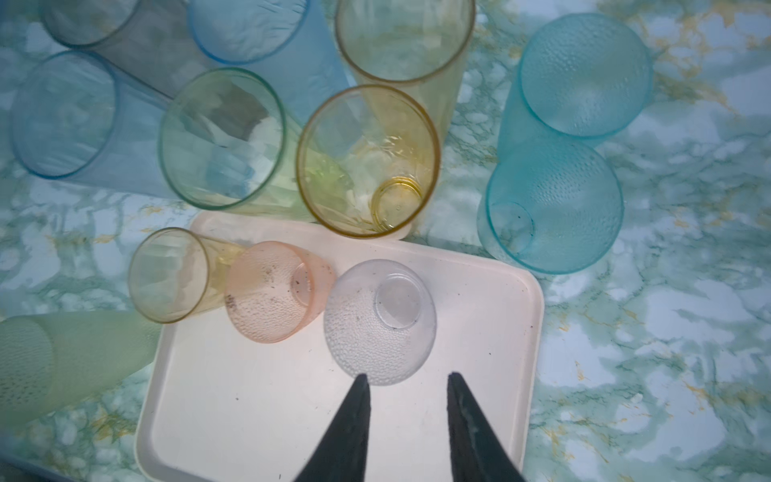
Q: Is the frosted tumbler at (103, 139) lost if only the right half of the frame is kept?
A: yes
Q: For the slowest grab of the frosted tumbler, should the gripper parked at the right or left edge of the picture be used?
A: right
